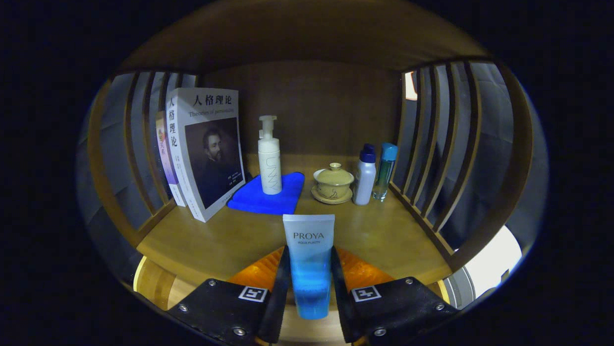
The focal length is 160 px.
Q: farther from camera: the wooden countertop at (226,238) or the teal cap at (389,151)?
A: I'd go with the teal cap.
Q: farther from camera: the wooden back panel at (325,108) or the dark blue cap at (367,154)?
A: I'd go with the wooden back panel.
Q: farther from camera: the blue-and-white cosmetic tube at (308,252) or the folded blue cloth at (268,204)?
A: I'd go with the folded blue cloth.
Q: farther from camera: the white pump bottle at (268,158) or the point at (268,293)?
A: I'd go with the white pump bottle at (268,158).
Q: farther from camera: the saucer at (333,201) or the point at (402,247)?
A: I'd go with the saucer at (333,201).
